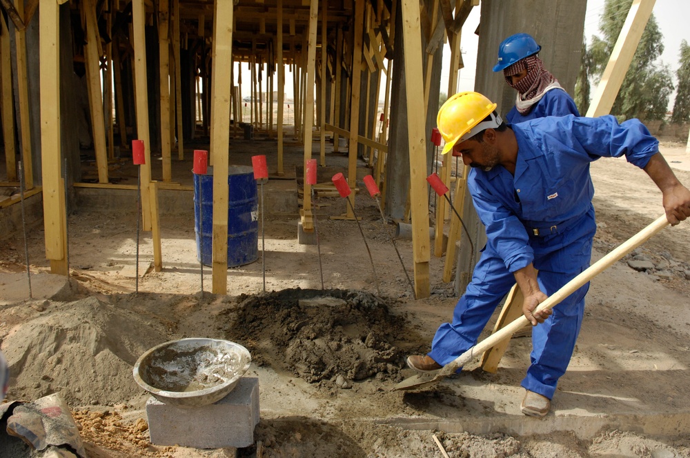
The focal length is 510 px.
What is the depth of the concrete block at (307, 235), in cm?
658.2
